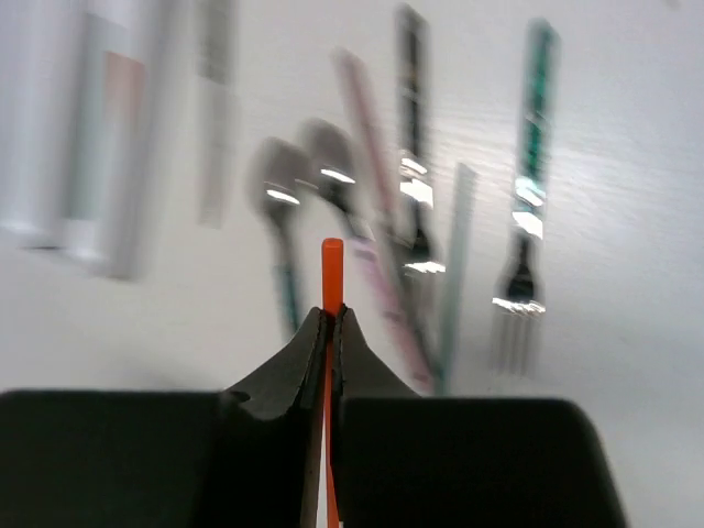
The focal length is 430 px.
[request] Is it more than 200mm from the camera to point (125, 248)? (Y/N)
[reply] Y.
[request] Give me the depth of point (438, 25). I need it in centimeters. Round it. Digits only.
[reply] 29
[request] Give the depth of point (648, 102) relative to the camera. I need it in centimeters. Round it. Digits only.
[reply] 25
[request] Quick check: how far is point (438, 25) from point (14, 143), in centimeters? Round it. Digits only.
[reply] 47
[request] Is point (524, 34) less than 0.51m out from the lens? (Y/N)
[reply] Y.
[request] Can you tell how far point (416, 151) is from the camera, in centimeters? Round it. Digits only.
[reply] 30
